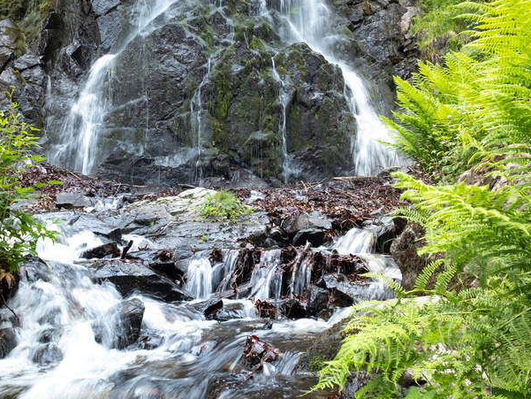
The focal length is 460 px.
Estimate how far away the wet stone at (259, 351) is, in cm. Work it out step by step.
Edges: (246, 338), (277, 357)
Real span ≈ 31.5 cm
Span in pixels = √((277 − 246)² + (357 − 338)²) = 36 px
Distance = focal length × real span ÷ span in pixels = 460 × 31.5 ÷ 36 = 402.5 cm
